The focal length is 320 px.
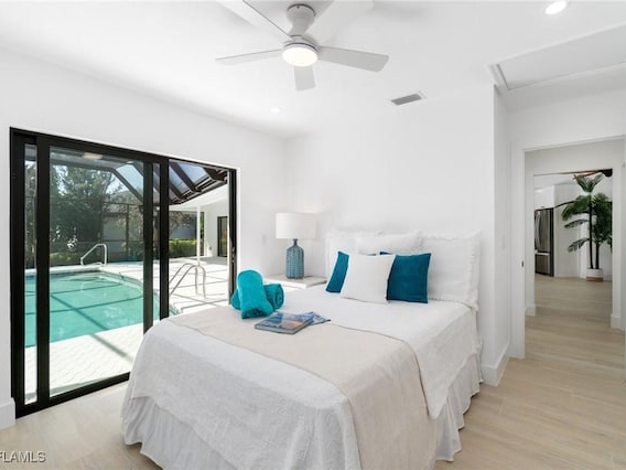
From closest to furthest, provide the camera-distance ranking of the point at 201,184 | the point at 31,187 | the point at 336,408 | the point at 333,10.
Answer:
the point at 336,408 → the point at 333,10 → the point at 31,187 → the point at 201,184

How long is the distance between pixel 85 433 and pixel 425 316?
2341 mm

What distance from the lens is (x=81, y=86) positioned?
250cm

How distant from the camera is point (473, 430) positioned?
201cm

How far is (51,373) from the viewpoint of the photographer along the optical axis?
2.50 m

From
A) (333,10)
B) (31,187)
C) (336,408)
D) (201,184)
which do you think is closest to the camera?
(336,408)

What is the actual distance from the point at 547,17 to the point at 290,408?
244 cm

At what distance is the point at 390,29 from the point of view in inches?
75.1

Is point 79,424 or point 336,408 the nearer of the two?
point 336,408

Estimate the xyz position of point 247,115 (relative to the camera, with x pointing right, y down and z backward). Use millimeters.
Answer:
(-691, -1270, -3369)

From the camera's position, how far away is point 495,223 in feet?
8.60

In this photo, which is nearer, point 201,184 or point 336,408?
point 336,408

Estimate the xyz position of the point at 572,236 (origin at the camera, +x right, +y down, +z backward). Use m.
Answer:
(6.59, 0.04, -7.80)

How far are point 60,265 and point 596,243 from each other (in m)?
9.45

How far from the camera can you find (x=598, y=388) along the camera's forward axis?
2.49 metres

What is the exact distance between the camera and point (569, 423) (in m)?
2.06

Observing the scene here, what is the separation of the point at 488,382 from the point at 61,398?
3398mm

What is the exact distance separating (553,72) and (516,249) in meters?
1.63

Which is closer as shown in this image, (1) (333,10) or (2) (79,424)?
(1) (333,10)

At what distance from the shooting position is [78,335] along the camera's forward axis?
2686 mm

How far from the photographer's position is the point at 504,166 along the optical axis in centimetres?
297

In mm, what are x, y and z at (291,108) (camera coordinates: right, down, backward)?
(-214, -1283, -3210)

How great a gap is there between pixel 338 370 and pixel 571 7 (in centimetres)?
226
